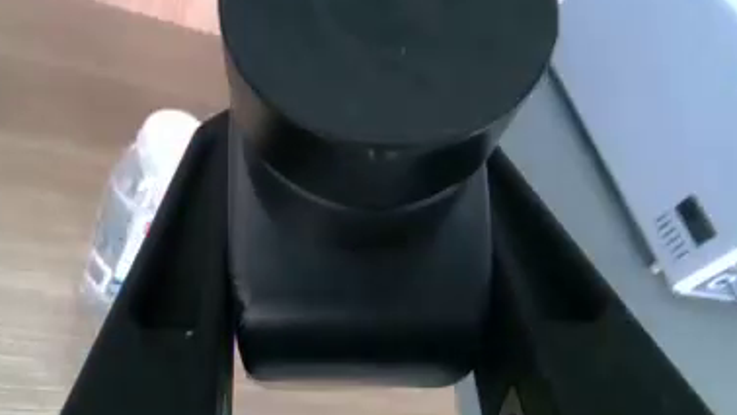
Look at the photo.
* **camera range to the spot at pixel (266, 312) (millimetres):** 85
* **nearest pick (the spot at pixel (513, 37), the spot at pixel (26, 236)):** spot at pixel (513, 37)
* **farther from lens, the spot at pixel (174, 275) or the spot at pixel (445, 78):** spot at pixel (174, 275)
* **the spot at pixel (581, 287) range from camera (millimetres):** 91
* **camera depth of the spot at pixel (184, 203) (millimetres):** 97
